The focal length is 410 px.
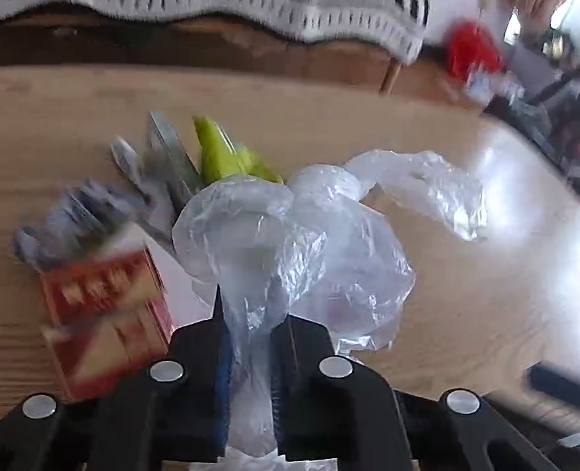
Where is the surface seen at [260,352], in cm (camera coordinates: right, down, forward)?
(-0.7, 3.1, 10.4)

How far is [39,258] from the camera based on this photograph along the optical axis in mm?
203

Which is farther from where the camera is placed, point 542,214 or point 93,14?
point 93,14

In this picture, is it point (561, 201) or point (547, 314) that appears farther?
point (561, 201)

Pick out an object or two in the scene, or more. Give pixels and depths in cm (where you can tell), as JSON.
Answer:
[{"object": "red carton", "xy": [110, 318], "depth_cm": 16.9}, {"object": "clear plastic bag", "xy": [296, 251]}]

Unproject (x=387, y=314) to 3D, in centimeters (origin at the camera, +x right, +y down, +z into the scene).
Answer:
(3.2, 2.7, 13.2)

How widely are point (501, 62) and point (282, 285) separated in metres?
2.59

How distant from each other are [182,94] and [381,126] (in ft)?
0.77

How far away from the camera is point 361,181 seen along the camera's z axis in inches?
5.92

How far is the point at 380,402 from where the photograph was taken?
72 mm

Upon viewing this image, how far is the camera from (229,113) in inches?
15.10

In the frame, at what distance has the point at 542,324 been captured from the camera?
0.33 meters

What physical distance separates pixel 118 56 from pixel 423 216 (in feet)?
4.11

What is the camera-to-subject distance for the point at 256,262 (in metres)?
0.12

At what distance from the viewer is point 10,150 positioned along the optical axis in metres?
0.26

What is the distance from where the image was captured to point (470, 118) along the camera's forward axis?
587mm

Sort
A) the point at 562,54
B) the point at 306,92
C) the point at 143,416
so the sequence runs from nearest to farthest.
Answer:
the point at 143,416
the point at 306,92
the point at 562,54
